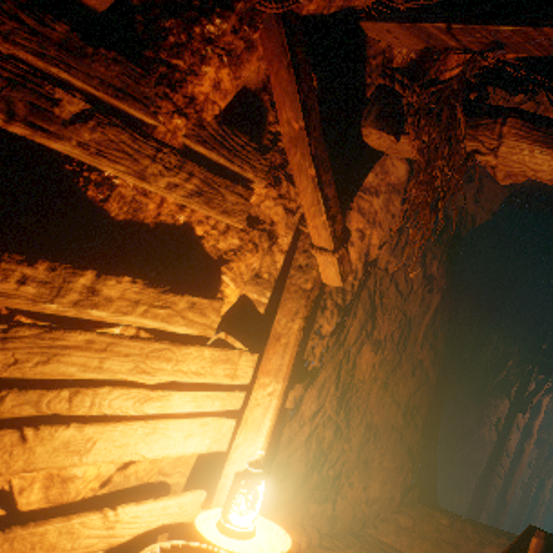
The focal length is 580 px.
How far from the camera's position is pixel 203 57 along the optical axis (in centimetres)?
299

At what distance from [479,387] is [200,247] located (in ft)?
27.4

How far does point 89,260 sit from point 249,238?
1.06 metres

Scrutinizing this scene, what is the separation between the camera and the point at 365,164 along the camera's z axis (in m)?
4.16

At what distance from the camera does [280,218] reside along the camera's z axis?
387 cm

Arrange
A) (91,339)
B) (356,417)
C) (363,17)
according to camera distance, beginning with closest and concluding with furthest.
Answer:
(91,339), (363,17), (356,417)

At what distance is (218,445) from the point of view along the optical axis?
402cm

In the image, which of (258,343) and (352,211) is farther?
(352,211)

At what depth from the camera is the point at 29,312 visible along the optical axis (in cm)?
301

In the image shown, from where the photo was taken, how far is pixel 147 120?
118 inches

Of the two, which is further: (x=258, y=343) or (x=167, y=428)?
(x=258, y=343)

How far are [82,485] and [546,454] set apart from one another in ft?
57.6

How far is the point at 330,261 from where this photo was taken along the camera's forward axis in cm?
385

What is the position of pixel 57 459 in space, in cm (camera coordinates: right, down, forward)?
(-108, 93, 302)

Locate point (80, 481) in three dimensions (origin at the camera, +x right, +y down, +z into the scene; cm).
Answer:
(-121, 131, 376)

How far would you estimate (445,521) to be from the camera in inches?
258

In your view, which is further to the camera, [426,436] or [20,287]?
[426,436]

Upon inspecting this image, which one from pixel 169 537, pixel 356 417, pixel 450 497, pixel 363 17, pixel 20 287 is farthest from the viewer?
pixel 450 497

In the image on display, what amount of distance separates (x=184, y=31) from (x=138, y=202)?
87 cm

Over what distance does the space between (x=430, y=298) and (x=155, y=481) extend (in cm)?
385

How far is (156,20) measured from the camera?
113 inches

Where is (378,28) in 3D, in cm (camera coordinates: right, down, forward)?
(61, -144, 345)

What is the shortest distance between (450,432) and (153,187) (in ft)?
29.0
